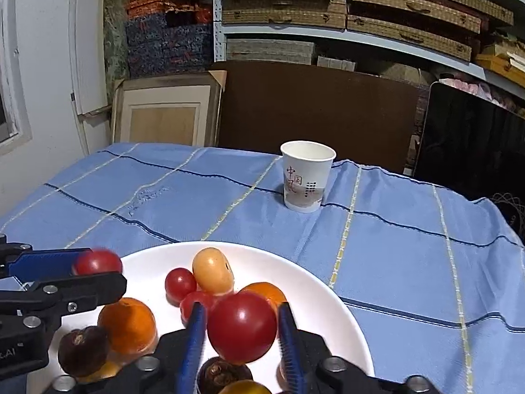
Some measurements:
**How do I get the red tomato seen at [98, 262] to the location of the white paper cup seen at [305, 176]? Answer in camera directions: left/right, up/down, forward/back. Measure in centimetres. A rough figure will do.**
16 right, 9 up, 20 forward

**Horizontally in the photo, is the path from the orange mandarin seen at [128, 324] to the white plate seen at [333, 308] to the right or to the left?**
right

**Is the white paper cup seen at [305, 176] less than 9.6 cm wide from edge to edge?**
Yes.

**To get to the red tomato seen at [98, 262], does the orange mandarin seen at [128, 324] need to travel up or down in the frame?**
up

**When the white paper cup seen at [305, 176] is moved to the white plate seen at [333, 308], is the motion up or down in the image?**
down

**Suppose the white plate seen at [333, 308] doesn't move. Would the white paper cup seen at [305, 176] have to travel farther from the camera or closer to the camera to reach it?**
closer

